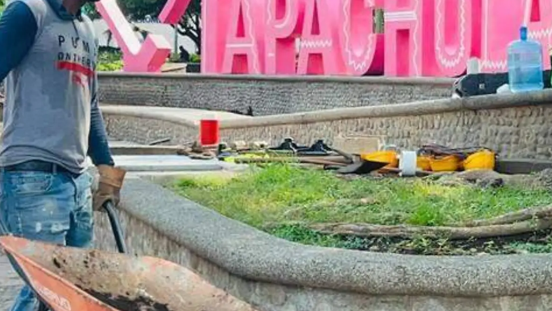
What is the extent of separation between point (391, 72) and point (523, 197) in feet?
37.9

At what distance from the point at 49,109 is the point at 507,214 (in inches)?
91.8

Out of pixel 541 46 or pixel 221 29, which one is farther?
pixel 221 29

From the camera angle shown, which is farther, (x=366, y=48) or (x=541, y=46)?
(x=366, y=48)

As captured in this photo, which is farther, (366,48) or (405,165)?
(366,48)

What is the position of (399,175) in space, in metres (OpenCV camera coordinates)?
(0.94, 0.15, 8.61)

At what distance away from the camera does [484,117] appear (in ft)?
36.9

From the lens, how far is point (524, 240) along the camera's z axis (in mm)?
5317

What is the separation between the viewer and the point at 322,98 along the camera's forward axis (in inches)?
744

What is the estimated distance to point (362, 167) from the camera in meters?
8.68

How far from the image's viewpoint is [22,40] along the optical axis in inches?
175

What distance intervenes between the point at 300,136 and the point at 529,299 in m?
10.3

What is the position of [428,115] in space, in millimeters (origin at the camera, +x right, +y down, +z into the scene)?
(1600, -414, 11939)

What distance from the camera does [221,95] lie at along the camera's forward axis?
21.7m

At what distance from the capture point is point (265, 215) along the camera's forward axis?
588cm

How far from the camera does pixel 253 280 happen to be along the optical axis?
14.7 feet

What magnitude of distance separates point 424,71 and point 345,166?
9095 mm

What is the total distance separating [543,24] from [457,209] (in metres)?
10.6

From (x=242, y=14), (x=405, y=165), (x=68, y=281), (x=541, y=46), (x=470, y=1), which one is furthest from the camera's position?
(x=242, y=14)

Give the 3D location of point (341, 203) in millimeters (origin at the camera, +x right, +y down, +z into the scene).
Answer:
(356, 263, 6195)

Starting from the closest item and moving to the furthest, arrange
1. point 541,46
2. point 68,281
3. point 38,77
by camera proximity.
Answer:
point 68,281, point 38,77, point 541,46

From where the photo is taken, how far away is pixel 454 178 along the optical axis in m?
8.24

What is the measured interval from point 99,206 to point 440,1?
1312 centimetres
